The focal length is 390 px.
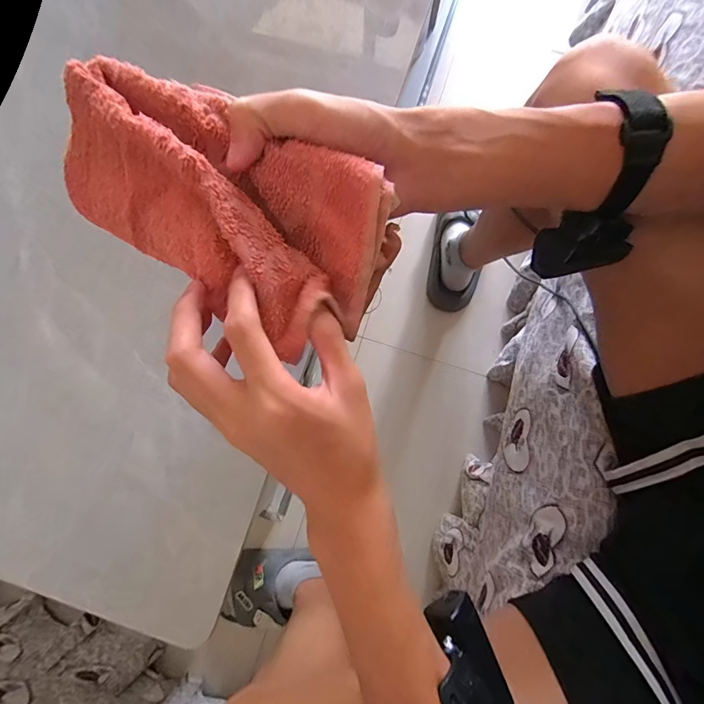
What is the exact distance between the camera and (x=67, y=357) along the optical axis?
1.096 feet

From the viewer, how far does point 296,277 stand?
0.221 m

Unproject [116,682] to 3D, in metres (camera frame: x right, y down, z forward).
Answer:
(-0.369, 0.518, 0.612)

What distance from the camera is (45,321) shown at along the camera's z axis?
33.7 centimetres

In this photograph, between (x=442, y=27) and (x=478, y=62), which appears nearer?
(x=442, y=27)

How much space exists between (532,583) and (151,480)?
0.410 metres

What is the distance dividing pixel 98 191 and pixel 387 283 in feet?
2.060

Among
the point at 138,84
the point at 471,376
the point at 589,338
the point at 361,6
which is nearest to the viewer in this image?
the point at 138,84

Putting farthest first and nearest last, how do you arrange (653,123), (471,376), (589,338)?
(471,376), (589,338), (653,123)

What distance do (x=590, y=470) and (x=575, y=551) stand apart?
0.292 feet

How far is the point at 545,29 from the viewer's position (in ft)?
3.910

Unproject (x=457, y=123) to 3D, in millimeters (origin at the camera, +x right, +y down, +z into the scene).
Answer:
(62, -135, 230)

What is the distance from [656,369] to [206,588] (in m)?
0.418

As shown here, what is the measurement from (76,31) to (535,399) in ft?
2.163

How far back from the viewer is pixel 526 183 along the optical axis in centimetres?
24.0

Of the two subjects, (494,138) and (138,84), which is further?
(494,138)

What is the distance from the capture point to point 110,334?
34.0cm

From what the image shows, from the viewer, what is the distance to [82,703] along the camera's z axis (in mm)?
554

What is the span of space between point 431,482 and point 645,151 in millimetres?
643

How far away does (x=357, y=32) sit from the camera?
57.4cm

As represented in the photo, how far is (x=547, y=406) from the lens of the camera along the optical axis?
0.502 metres

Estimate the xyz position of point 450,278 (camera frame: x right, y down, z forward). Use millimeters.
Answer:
(194, -144, 768)
